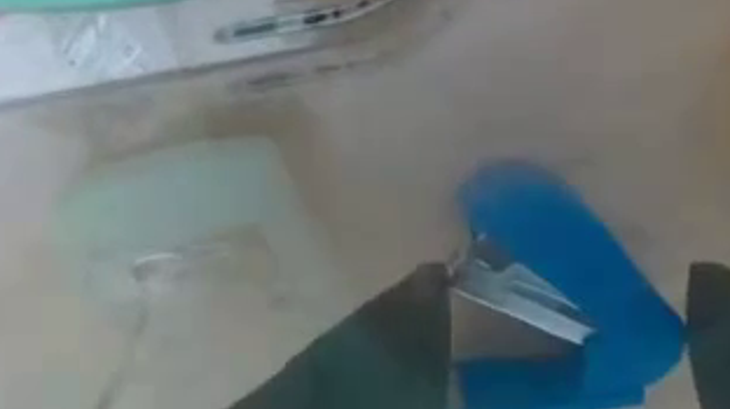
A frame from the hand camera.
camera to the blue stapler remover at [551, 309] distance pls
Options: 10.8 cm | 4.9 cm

10.8 cm

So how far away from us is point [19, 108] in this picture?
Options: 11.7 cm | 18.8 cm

11.7 cm

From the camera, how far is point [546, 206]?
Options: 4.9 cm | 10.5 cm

10.5 cm

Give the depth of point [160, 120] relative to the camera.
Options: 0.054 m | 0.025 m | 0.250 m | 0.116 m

0.116 m

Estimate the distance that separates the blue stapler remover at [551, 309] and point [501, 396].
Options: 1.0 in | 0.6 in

0.6 in

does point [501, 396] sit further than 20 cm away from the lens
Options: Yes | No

No

